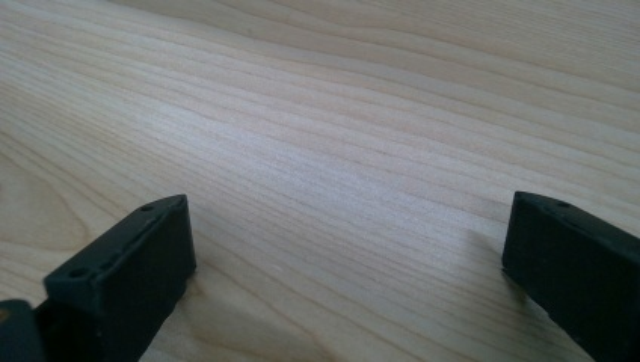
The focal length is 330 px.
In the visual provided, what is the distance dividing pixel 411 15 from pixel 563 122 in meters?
0.078

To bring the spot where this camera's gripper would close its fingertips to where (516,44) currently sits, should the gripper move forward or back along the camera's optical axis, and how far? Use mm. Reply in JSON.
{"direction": "forward", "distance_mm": 28}

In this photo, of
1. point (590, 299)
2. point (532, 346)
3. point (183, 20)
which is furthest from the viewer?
point (183, 20)

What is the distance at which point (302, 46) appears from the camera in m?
0.140

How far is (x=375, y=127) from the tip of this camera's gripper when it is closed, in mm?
29

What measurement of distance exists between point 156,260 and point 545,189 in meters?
0.117

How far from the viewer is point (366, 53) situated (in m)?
0.138

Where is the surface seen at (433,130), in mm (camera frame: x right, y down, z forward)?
(42, -18, 119)

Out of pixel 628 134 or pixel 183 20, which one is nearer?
pixel 628 134

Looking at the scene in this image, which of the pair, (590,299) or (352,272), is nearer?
(590,299)

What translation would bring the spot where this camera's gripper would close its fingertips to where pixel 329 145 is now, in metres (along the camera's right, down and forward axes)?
(-0.005, -0.019, 0.004)

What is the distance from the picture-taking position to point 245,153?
0.115 metres

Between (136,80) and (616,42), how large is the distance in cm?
20.2

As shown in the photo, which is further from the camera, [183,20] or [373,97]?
[183,20]

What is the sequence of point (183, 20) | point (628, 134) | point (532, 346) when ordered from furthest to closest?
point (183, 20)
point (628, 134)
point (532, 346)

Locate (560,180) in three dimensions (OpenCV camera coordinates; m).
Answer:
(0.082, 0.000, 0.110)

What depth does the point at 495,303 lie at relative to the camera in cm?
9.2

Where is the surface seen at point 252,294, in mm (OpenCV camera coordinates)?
(-19, 32, 93)

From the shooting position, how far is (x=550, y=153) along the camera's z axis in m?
0.115

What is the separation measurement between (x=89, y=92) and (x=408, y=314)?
0.460 ft

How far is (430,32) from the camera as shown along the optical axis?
0.471 feet

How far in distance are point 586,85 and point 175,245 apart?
158 millimetres

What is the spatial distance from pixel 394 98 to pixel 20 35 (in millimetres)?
164

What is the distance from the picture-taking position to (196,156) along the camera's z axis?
11.4 cm

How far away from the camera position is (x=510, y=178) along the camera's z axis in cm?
11.0

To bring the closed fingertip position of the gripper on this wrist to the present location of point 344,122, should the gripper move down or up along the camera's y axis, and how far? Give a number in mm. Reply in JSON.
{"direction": "up", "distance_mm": 28}

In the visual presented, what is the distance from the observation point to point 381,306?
91 mm
